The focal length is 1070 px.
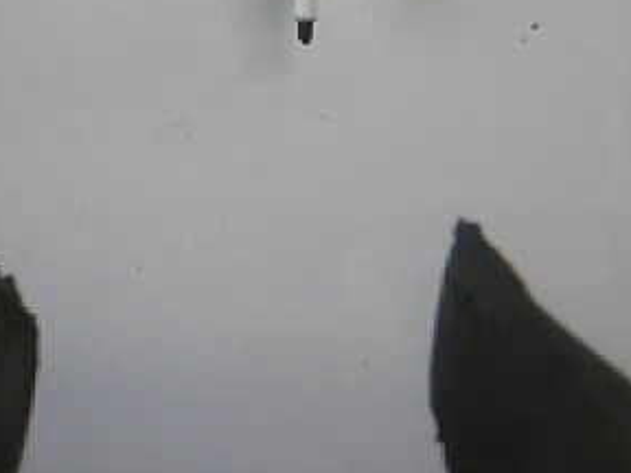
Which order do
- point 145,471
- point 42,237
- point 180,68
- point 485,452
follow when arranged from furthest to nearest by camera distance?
1. point 145,471
2. point 42,237
3. point 180,68
4. point 485,452

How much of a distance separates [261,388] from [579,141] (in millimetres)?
144

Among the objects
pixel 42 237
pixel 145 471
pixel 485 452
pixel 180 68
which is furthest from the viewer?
pixel 145 471

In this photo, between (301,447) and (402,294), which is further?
(301,447)

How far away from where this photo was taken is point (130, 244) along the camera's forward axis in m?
0.373

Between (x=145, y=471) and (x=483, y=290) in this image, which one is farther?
(x=145, y=471)

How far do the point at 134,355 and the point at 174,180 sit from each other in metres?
0.072

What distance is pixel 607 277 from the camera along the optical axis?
1.281 feet

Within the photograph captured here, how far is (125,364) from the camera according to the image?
15.62 inches

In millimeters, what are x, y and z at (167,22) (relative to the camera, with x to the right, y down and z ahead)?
(-47, -68, 336)

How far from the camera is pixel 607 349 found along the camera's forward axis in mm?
405

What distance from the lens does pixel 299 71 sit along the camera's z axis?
13.67 inches

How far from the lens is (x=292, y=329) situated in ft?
1.294

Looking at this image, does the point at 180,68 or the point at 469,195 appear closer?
the point at 180,68

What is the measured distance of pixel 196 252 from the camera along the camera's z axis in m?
0.377

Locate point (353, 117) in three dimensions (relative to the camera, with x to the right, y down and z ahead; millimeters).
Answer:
(13, -39, 356)

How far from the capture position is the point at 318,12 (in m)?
0.338

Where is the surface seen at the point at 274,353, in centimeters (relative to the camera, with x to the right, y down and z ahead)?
(-1.5, 4.2, 39.8)

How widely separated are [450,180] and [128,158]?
0.109 m

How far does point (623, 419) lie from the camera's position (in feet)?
0.296

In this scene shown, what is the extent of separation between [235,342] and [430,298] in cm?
7.2

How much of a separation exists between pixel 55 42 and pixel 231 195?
0.259 feet

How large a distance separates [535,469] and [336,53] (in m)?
0.259
